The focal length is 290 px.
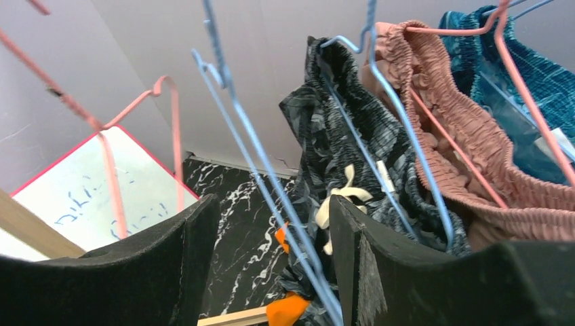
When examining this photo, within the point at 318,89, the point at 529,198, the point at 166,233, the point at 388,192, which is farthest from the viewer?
the point at 318,89

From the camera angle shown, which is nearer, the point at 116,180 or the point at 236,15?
the point at 236,15

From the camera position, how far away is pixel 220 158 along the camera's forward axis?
0.894 meters

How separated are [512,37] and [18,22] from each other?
79.1 cm

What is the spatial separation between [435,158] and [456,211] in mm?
60

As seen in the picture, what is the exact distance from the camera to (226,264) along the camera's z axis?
0.639 m

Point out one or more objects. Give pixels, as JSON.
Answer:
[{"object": "hanger", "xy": [256, 145]}]

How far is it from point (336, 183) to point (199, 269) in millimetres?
248

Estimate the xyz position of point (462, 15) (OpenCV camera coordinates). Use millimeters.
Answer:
(202, -173, 335)

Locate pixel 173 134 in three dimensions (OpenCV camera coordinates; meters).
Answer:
(-0.351, -0.096, 0.897)

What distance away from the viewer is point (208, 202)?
12.9 centimetres

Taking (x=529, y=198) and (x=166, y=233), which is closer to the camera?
(x=166, y=233)

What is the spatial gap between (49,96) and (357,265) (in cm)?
76.4

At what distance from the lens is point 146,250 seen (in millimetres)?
76

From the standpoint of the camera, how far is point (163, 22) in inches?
24.63

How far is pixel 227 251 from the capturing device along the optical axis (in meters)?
0.661

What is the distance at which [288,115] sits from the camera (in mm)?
434

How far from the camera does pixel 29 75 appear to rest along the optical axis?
580mm
